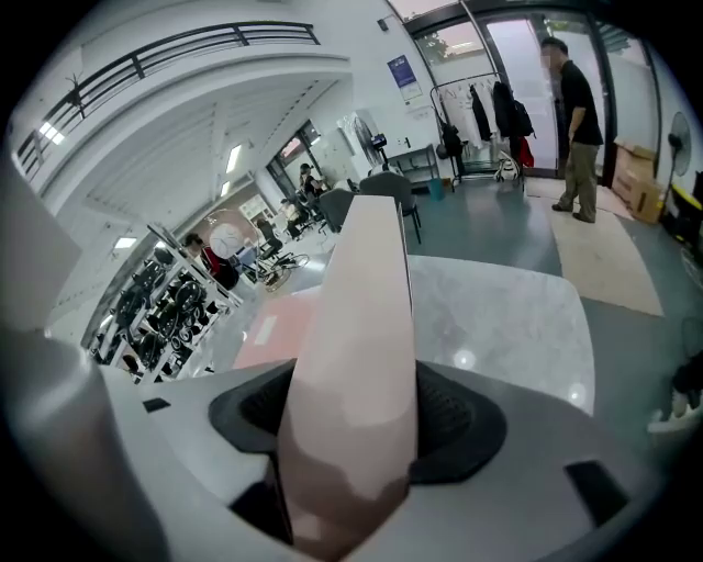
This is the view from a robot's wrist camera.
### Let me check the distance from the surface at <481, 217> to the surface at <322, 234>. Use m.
3.29 m

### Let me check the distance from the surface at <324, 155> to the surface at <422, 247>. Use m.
2.68 m

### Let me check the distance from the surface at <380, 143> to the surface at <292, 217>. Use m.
3.47 m

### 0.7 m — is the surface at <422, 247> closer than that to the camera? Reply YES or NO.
NO

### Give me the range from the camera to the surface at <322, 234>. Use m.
3.93 m

